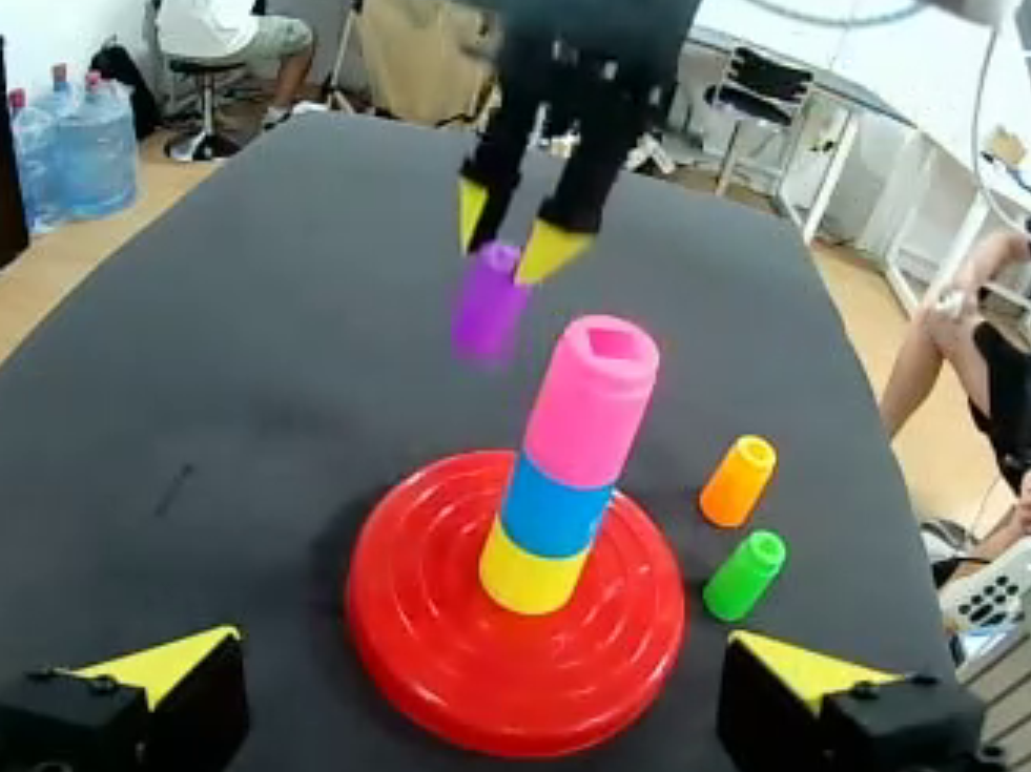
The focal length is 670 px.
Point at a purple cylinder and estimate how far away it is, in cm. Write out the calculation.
Position in the image: (490, 304)
Edges: (479, 361), (508, 244)
Apparent span = √((508 - 479)² + (361 - 244)²) = 121 px
Physical span ≈ 6.3 cm
Depth = focal length × physical span / apparent span = 670 × 6.3 / 121 = 34.9 cm
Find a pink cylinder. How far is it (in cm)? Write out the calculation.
Position in the image: (588, 414)
Edges: (563, 480), (621, 320)
Apparent span = √((621 - 563)² + (480 - 320)²) = 170 px
Physical span ≈ 6.2 cm
Depth = focal length × physical span / apparent span = 670 × 6.2 / 170 = 24.4 cm
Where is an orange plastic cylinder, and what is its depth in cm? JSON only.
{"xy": [742, 477], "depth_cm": 37.0}
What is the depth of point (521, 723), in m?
0.26
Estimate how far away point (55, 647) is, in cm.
25.5
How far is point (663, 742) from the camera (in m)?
0.28
